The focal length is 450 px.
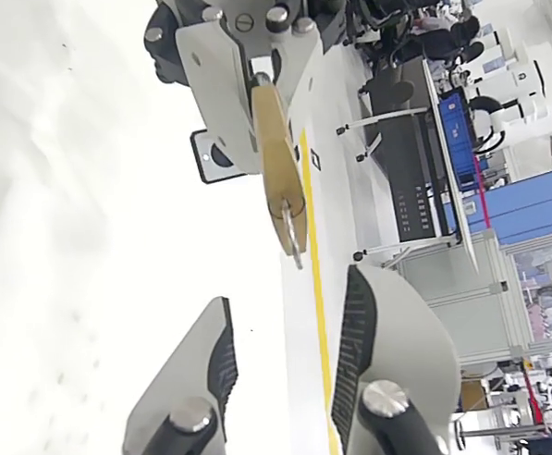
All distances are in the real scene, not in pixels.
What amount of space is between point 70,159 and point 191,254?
15.3cm

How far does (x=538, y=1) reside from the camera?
6408mm

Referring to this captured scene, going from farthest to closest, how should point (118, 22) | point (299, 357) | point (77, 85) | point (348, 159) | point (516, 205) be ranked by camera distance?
point (516, 205) → point (348, 159) → point (299, 357) → point (118, 22) → point (77, 85)

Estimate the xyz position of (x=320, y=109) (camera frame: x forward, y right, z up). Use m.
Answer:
(3.397, 0.342, 0.870)

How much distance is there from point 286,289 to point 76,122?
1.80 meters

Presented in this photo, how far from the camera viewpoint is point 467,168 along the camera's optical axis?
300.2cm

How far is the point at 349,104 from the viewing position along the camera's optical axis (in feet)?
13.35

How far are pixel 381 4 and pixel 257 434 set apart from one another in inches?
193.34

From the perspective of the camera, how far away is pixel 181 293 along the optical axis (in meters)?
0.44

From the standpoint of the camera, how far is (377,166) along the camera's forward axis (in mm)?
4251

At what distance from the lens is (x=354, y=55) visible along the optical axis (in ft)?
15.71

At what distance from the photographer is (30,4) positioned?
1.354 ft

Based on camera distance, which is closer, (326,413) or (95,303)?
(95,303)

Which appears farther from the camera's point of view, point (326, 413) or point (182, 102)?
point (326, 413)

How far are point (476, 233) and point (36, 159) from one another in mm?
3331

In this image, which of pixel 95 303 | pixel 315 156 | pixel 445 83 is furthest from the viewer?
pixel 445 83

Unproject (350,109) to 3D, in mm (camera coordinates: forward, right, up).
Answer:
(4066, 677, 1041)

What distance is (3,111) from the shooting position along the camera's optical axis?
0.35 meters

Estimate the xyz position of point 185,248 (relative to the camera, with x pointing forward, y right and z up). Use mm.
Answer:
(471, -94, -20)

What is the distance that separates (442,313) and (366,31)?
10.433ft

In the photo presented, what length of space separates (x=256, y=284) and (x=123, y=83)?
273 millimetres

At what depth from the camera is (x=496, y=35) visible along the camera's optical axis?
14.487ft

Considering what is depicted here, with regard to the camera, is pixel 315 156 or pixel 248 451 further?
pixel 315 156
